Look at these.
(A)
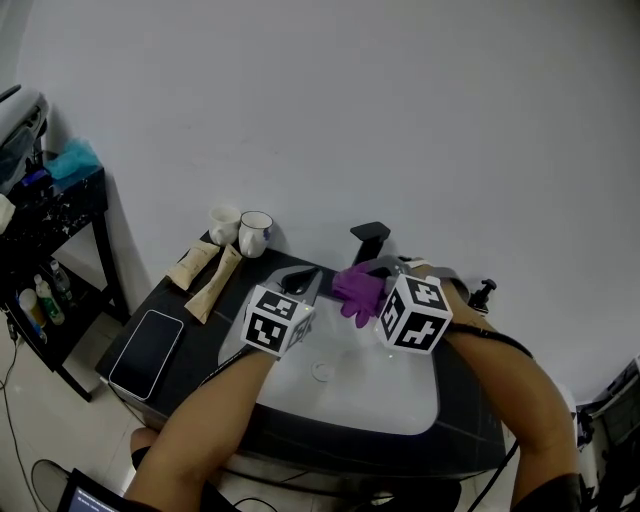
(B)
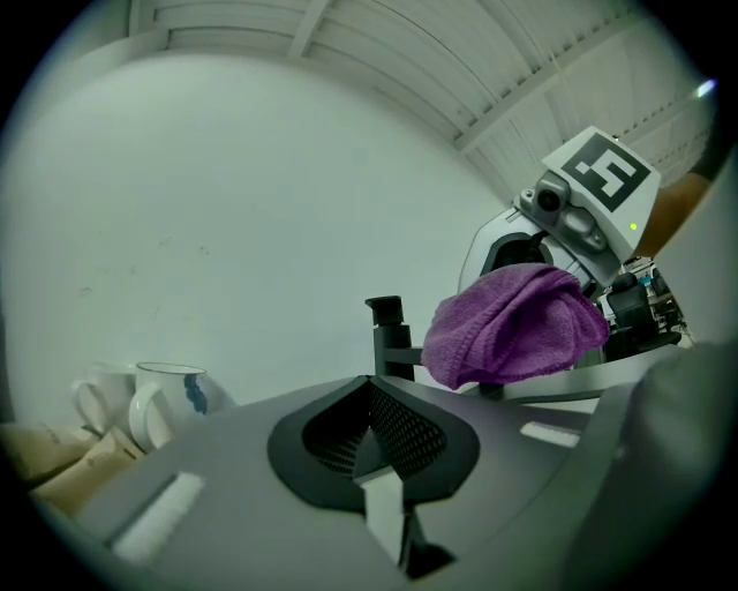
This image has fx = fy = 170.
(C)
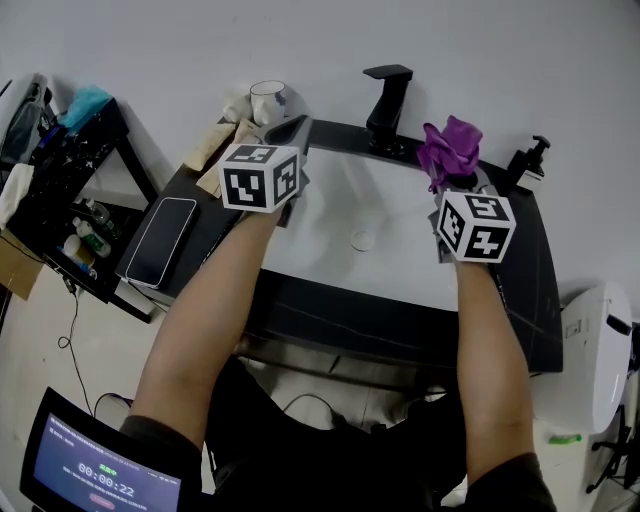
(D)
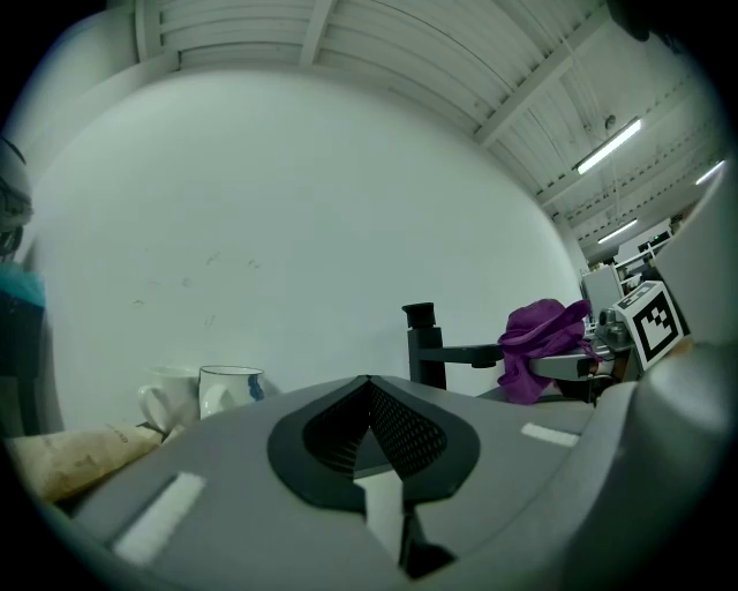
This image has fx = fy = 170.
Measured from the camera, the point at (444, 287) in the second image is 18 inches away.
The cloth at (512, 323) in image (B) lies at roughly 3 inches from the camera.
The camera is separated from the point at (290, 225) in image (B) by 11 inches.
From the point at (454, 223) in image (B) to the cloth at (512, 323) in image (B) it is 27 inches.
